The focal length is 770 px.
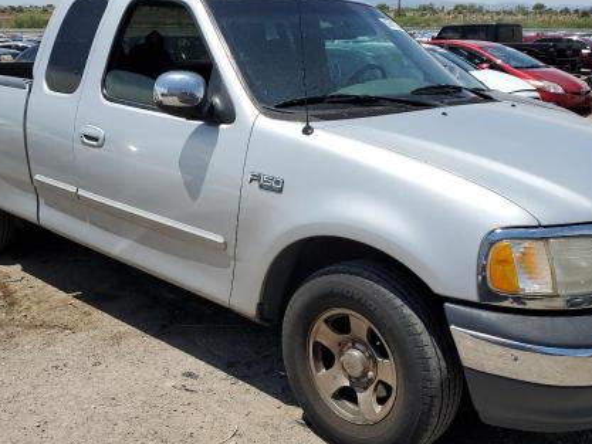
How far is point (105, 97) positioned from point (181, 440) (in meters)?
1.84

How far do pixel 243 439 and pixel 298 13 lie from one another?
212 cm

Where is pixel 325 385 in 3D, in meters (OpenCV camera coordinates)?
(0.13, 0.69, 3.23)

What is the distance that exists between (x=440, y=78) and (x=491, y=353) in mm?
1992

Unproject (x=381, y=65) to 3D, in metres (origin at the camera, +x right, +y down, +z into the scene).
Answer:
(0.45, -0.82, 4.02)

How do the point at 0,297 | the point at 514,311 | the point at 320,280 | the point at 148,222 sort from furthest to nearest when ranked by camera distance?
the point at 0,297
the point at 148,222
the point at 320,280
the point at 514,311

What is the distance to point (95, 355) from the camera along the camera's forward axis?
164 inches

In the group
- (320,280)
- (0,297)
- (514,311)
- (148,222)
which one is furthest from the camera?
(0,297)

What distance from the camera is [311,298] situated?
10.2ft

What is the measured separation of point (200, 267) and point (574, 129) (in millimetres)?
1838

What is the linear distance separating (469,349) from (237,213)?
1204 mm

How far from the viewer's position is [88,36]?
429 centimetres

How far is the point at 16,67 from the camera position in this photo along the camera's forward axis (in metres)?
6.85

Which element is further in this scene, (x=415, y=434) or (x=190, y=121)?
(x=190, y=121)

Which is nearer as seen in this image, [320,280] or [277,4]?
[320,280]

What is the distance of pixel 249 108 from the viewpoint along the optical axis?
3.35 metres

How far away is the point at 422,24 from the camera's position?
67.5 metres

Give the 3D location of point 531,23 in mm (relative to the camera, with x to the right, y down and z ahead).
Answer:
(23872, -20133, 77716)

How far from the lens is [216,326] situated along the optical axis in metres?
4.55

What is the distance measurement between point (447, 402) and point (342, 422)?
521mm

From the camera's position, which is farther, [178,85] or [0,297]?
[0,297]

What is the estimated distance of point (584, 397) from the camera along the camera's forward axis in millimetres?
2604

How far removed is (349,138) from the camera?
120 inches
